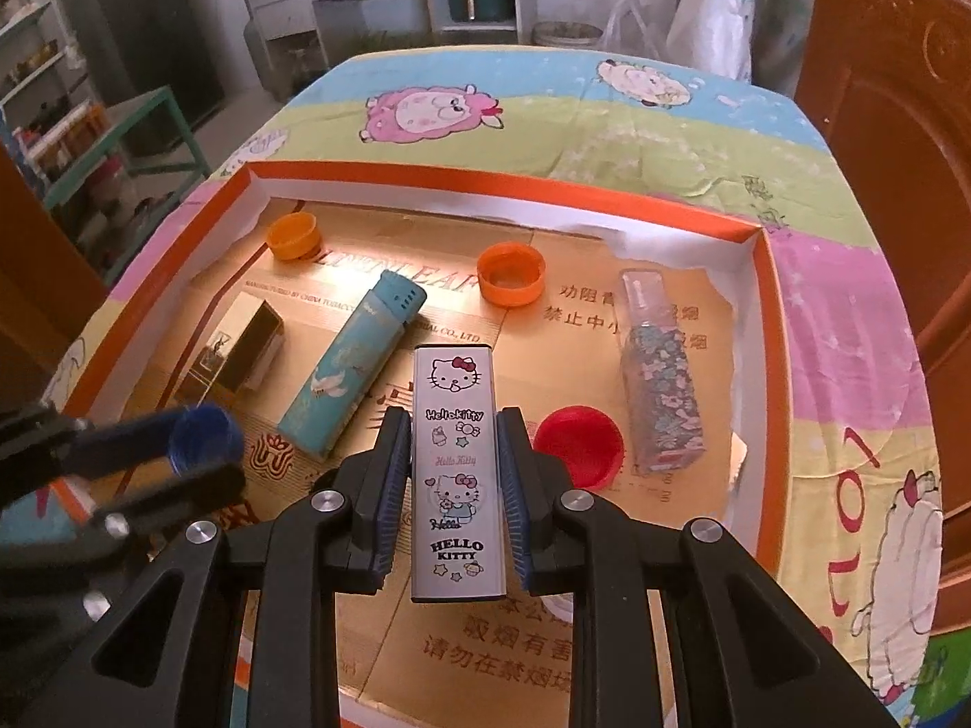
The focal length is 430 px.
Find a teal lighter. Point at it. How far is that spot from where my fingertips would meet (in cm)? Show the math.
Where the fingertips would meet: at (460, 426), depth: about 12.9 cm
Teal lighter: at (355, 369), depth: about 15.8 cm
Ahead = object depth - fingertip depth = 15.8 - 12.9 = 2.9 cm
Right of the fingertips: about -4.0 cm
Down from the fingertips: about -1.4 cm
Distance = sqrt(ahead^2 + right^2 + down^2) = sqrt(2.9^2 + (-4.0)^2 + (-1.4)^2) = 5.1 cm
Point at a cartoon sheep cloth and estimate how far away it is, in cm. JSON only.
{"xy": [437, 108], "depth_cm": 31.8}
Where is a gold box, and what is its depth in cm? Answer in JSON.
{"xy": [245, 348], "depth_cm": 16.9}
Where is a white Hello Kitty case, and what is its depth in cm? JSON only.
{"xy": [456, 458], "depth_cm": 11.3}
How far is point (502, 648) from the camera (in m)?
0.104
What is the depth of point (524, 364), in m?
0.164
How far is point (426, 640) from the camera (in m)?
0.108
